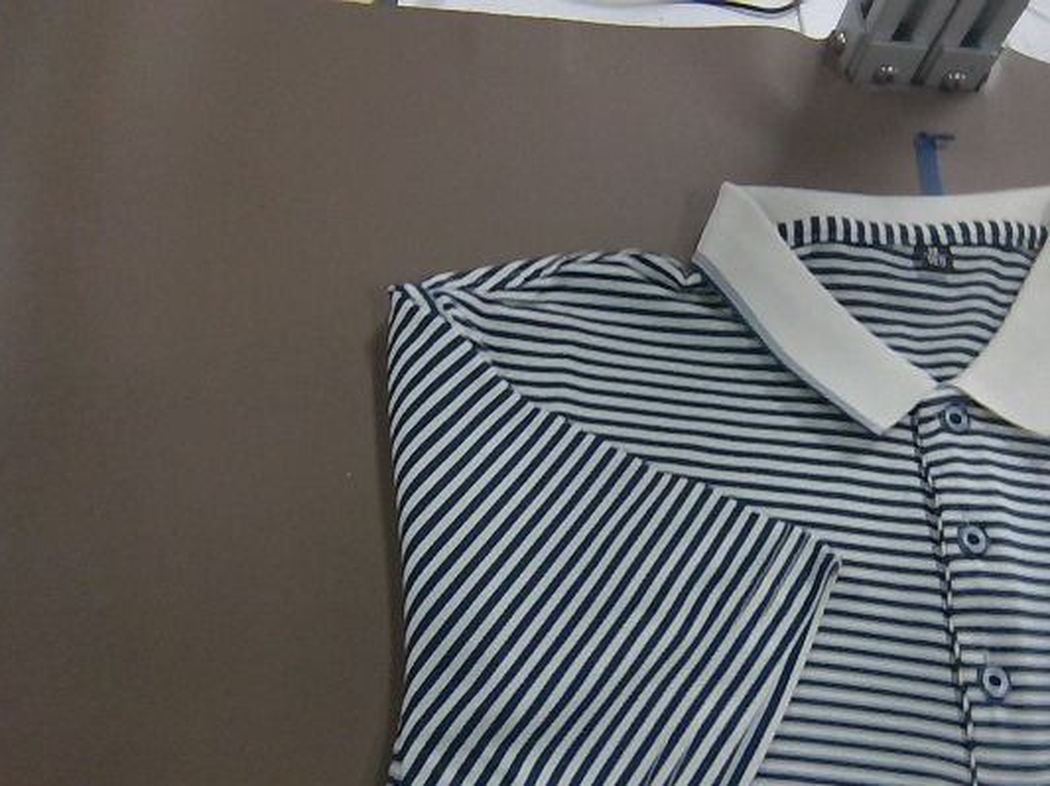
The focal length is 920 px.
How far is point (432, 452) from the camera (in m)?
0.313
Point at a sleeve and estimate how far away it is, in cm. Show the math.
Pixel: (611, 619)
Opposite edges: (406, 617), (804, 652)
Size in pixels = √((804 - 406)² + (652 - 617)²) = 400 px
Real size ≈ 13.0 cm
Distance from the camera = focal length · real size / size in pixels = 920 · 13.0 / 400 = 29.9 cm
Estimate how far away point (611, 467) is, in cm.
32.3
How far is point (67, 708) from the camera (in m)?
0.270
